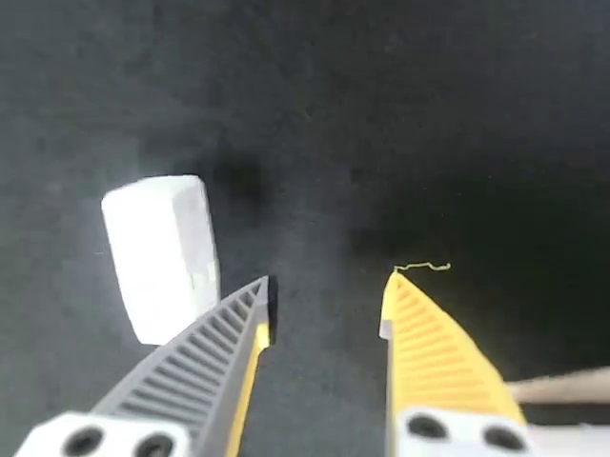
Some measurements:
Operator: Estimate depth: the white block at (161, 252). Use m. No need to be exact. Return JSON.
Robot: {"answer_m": 0.13}
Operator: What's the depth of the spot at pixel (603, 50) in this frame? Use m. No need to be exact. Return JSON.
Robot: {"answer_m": 0.13}
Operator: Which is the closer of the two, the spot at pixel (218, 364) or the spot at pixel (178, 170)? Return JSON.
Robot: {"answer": "spot at pixel (218, 364)"}
